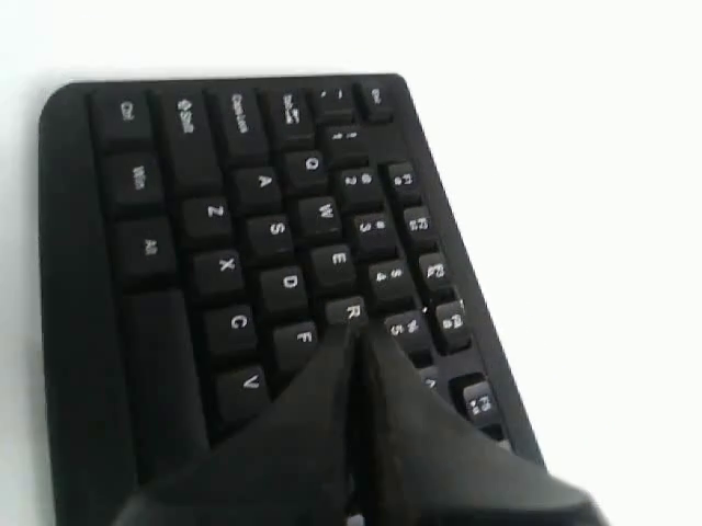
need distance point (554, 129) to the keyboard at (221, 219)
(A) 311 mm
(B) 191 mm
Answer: B
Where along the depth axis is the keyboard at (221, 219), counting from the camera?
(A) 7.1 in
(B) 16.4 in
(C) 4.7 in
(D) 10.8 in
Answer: A
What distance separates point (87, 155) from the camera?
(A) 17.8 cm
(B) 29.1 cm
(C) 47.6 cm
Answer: A
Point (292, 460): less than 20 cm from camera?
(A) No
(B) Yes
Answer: B
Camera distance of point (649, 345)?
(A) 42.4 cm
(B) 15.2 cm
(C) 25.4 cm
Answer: C
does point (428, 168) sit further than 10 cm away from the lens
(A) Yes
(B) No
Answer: A
